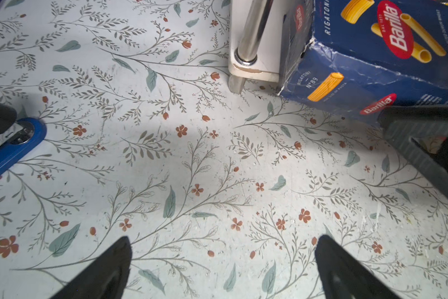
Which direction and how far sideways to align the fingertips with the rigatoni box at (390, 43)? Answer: 17.0 cm right, roughly.
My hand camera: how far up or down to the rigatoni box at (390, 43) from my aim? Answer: Just 8.3 cm up.
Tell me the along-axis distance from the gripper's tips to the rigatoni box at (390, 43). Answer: The rigatoni box at (390, 43) is 14.5 cm ahead.
